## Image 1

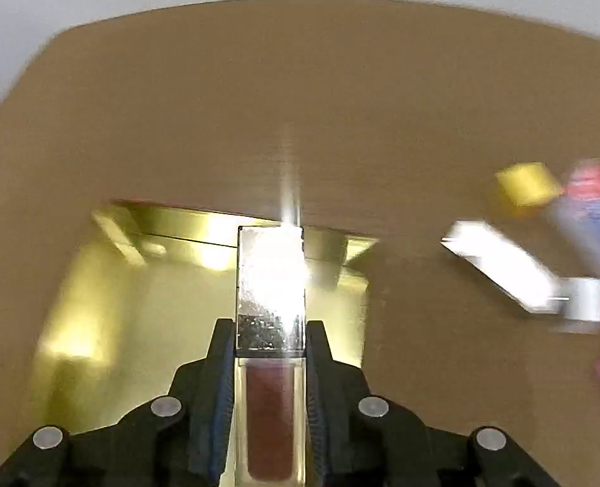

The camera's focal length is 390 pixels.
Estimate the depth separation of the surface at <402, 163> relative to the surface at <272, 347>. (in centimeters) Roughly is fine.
17 cm
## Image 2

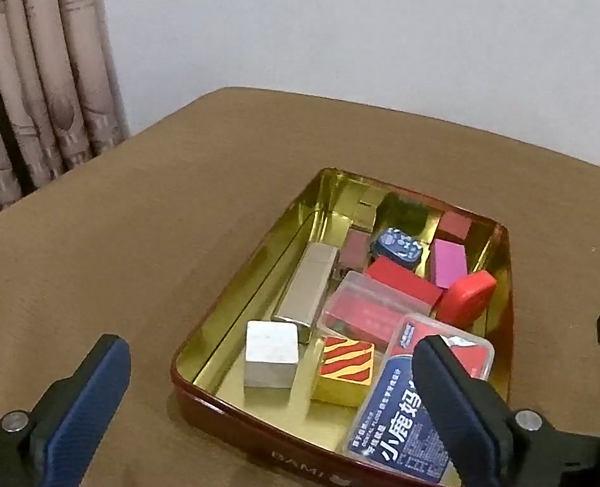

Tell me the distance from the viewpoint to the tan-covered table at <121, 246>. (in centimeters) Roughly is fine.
35 cm
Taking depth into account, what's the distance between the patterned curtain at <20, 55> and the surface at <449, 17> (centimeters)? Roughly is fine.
79 cm
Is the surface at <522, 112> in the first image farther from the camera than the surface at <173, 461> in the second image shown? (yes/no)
yes
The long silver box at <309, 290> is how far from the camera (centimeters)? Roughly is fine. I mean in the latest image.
28 cm
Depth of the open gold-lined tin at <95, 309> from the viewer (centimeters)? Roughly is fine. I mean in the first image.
24 cm
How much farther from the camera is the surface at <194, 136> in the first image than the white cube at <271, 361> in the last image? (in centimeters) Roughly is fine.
9 cm
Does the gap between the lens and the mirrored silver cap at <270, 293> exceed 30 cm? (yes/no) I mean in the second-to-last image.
no
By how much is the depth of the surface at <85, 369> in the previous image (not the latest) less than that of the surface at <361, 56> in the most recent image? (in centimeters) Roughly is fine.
39 cm
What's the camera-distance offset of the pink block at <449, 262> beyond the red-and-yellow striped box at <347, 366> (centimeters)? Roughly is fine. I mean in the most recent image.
10 cm
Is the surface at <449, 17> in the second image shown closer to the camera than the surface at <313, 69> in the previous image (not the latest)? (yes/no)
no
